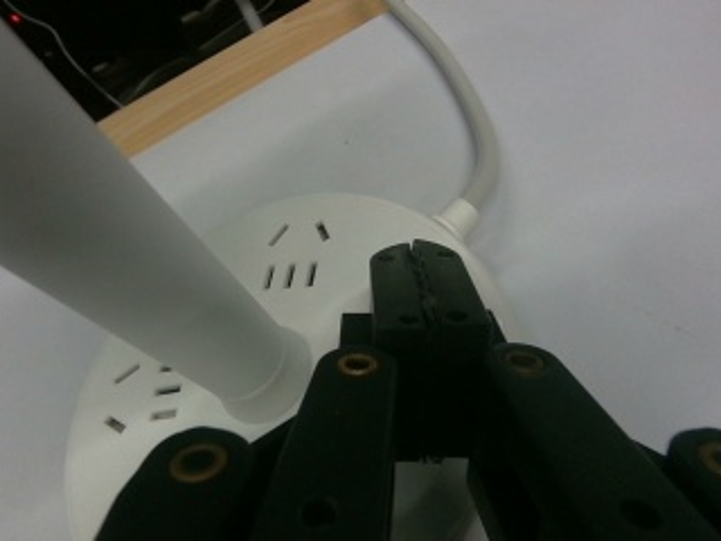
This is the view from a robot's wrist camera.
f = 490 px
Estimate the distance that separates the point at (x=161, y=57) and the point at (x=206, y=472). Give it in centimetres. 160.1
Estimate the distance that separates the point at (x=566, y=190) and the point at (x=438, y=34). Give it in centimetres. 11.1
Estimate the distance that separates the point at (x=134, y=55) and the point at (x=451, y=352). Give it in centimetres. 161.0
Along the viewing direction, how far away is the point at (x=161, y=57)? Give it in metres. 1.413
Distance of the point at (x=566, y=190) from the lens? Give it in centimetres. 15.6
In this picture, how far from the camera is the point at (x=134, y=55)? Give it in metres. 1.401
